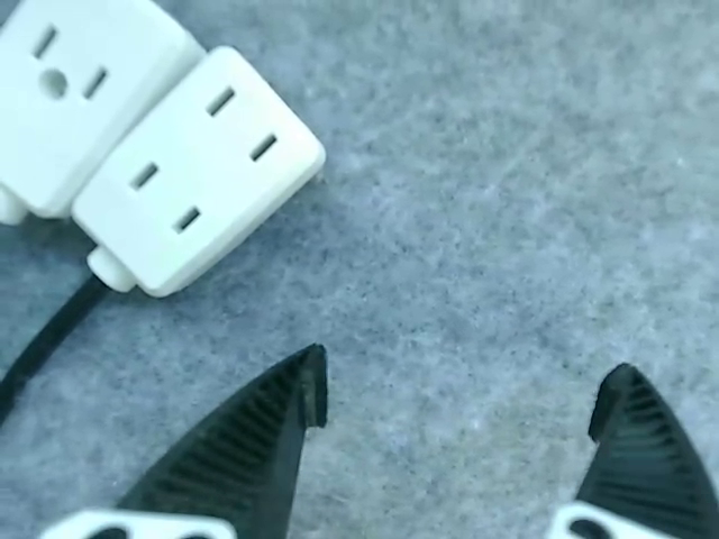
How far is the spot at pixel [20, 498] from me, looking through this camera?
The distance from the camera to the spot at pixel [20, 498] comes out to 125 millimetres.
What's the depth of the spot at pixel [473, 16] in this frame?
The estimated depth of the spot at pixel [473, 16] from the camera is 114 millimetres.
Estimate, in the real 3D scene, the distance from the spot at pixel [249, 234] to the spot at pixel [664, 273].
The distance separating the spot at pixel [249, 234] and the spot at pixel [664, 273] is roughly 99 millimetres.
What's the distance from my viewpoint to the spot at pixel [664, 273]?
The spot at pixel [664, 273] has a depth from the camera of 122 millimetres.
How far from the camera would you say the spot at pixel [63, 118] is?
Along the camera's viewing axis, the spot at pixel [63, 118] is 98 millimetres out.
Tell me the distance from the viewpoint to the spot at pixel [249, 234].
The z-distance from the camera to the spot at pixel [249, 234] is 119 millimetres.
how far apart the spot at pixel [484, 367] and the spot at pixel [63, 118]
The distance from the spot at pixel [484, 367] to the spot at pixel [63, 118] is 105 millimetres.
